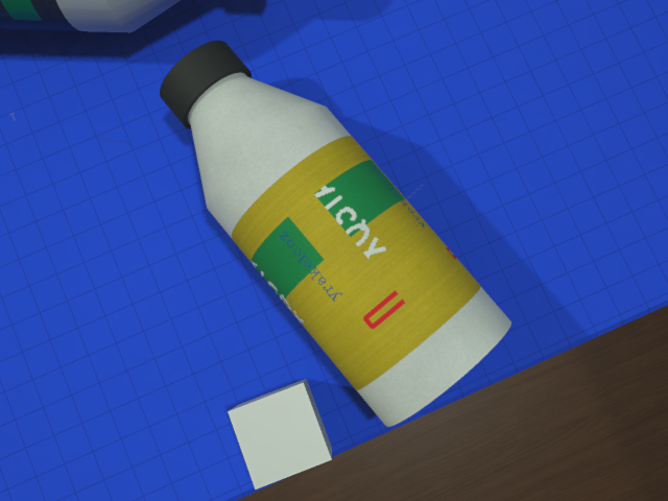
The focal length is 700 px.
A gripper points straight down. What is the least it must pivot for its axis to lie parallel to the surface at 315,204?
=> 88 deg
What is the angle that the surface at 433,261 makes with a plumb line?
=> 51 deg
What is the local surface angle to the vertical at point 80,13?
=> 9 deg
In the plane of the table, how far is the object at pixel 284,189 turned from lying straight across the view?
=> 50 deg
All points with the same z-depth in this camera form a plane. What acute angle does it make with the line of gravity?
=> 83 deg
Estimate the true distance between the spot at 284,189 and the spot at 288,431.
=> 8 cm
